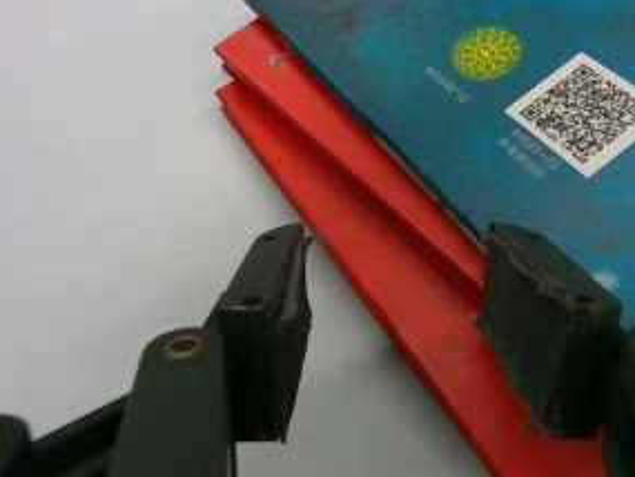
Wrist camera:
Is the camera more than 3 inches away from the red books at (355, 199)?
yes
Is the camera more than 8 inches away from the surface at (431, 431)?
no
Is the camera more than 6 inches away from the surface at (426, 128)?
no
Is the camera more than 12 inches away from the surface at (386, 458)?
no
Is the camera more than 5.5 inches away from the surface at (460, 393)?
no
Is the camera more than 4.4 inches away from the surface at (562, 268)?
no
